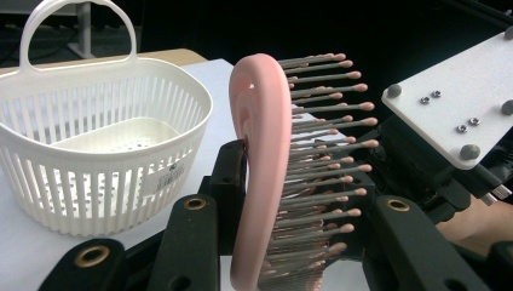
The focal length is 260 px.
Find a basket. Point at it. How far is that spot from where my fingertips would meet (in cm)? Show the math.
Where the fingertips would meet: pixel (278, 163), depth ≈ 11.4 cm
Basket: pixel (91, 182), depth ≈ 16.9 cm
Ahead = object depth − fingertip depth = 16.9 − 11.4 = 5.5 cm
Right of the fingertips ≈ -11.6 cm
Down from the fingertips ≈ 1.6 cm
Total distance = √(ahead² + right² + down²) = √(5.5² + (-11.6)² + 1.6²) = 12.9 cm
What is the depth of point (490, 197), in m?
0.16
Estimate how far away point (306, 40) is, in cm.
126.3
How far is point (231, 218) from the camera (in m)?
0.08
